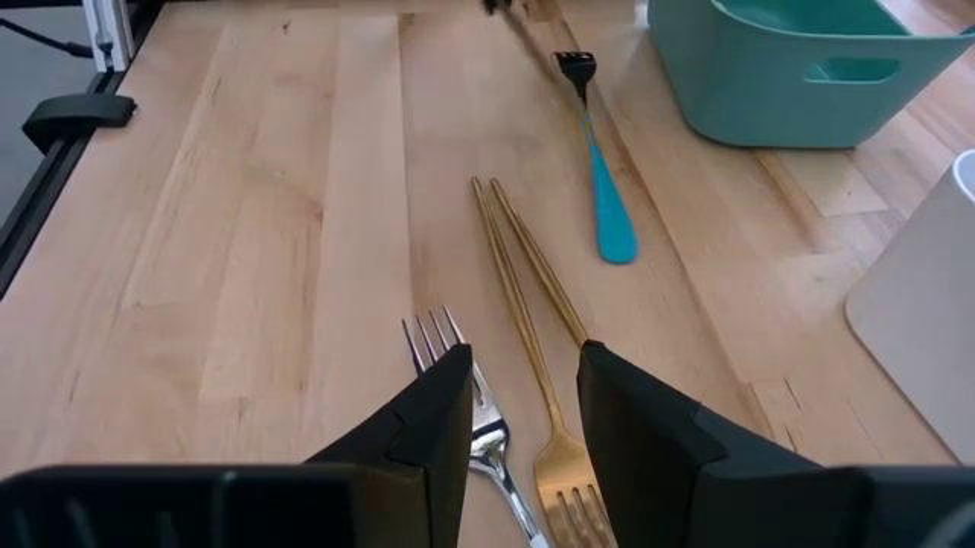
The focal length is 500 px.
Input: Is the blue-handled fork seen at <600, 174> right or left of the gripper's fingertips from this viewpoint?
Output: right
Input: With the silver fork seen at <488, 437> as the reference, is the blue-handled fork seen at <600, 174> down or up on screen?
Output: up
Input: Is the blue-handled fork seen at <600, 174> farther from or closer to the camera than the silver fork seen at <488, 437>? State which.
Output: farther
